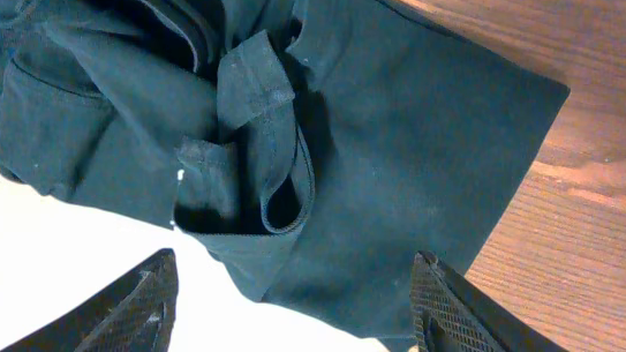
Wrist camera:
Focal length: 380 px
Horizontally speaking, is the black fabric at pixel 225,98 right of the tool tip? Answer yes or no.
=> No
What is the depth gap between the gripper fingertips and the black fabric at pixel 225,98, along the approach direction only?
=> 5 inches
